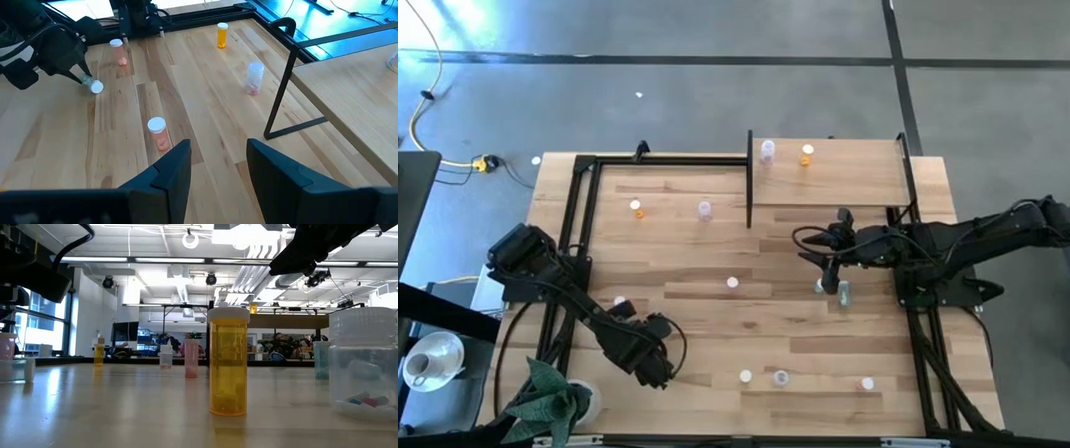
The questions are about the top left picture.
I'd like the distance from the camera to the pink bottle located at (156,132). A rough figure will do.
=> 30 cm.
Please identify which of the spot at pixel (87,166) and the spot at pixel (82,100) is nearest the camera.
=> The spot at pixel (87,166).
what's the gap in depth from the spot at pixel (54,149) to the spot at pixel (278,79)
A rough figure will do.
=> 11 cm.
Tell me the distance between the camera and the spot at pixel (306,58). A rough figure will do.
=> 49 cm.
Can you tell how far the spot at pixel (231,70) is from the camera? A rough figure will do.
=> 48 cm.
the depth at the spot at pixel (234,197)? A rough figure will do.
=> 29 cm.
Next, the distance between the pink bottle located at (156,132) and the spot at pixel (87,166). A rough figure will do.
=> 14 cm.
